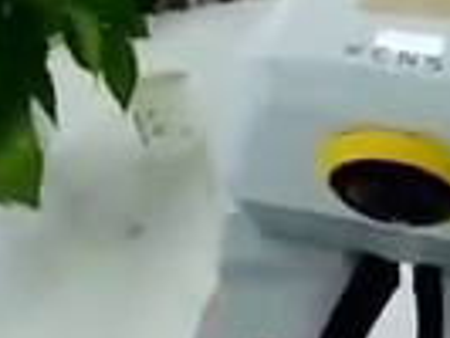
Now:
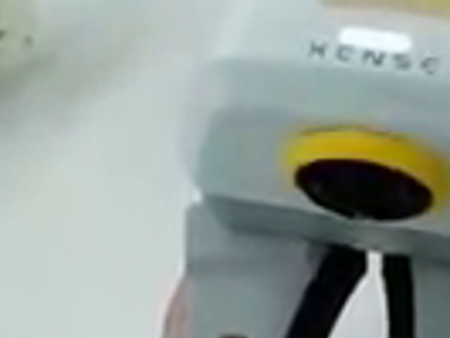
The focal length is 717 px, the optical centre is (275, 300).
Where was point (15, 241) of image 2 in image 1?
out of view
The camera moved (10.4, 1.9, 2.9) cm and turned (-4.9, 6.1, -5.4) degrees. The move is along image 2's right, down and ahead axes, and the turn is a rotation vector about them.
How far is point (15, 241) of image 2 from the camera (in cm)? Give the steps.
In image 1: out of view, so can't triangulate
Depth by eye ≈ 40.6 cm
